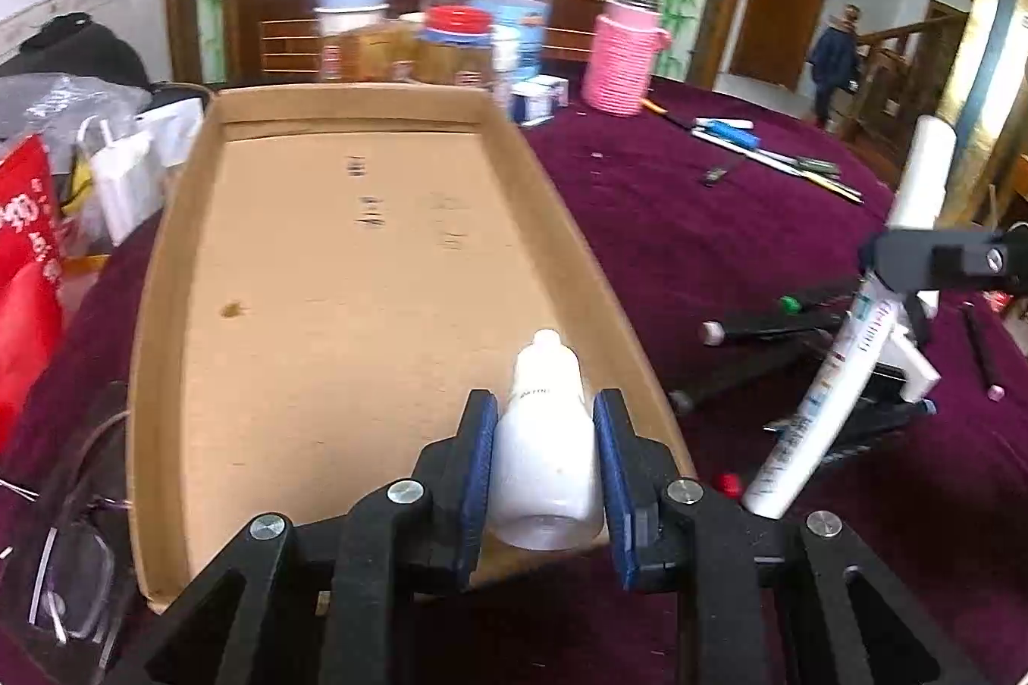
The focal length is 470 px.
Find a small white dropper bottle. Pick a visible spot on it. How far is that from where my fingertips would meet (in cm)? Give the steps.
Where the fingertips would meet: pixel (542, 403), depth ≈ 13.1 cm
Small white dropper bottle: pixel (544, 451), depth ≈ 9.8 cm
Forward = object depth − fingertip depth = 9.8 − 13.1 = -3.3 cm
Right of the fingertips ≈ 0.1 cm
Down from the fingertips ≈ 0.2 cm
Distance = √(forward² + right² + down²) = √((-3.3)² + 0.1² + 0.2²) = 3.3 cm
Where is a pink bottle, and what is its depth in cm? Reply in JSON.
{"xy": [624, 64], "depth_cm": 51.9}
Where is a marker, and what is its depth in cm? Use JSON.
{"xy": [847, 345], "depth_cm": 12.1}
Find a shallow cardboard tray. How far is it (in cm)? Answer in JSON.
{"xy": [324, 314], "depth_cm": 20.3}
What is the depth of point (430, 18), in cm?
31.1
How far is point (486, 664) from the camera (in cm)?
13.0
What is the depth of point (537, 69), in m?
0.517
